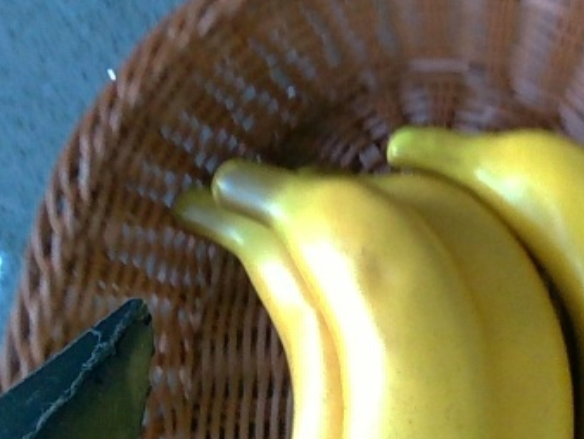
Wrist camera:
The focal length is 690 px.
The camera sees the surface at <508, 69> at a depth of 23.5 cm.
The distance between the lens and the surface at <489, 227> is 20.1 cm.
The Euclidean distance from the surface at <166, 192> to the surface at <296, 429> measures 9.5 cm.
